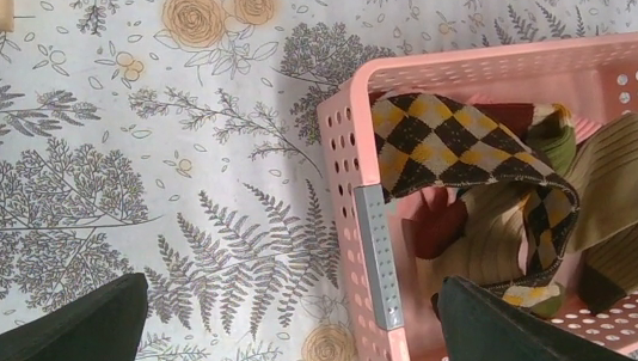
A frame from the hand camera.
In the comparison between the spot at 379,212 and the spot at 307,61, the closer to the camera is the spot at 379,212.
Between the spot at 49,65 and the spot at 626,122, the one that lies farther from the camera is the spot at 626,122.
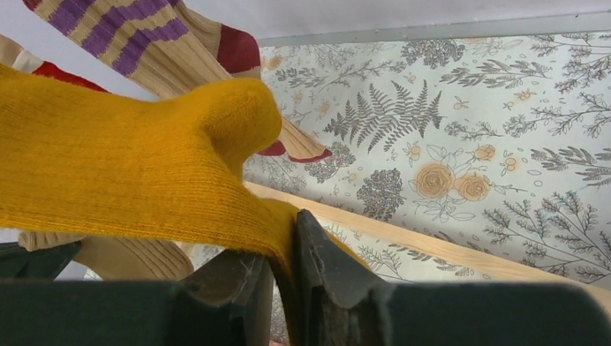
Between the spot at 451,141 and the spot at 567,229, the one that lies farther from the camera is the spot at 451,141.
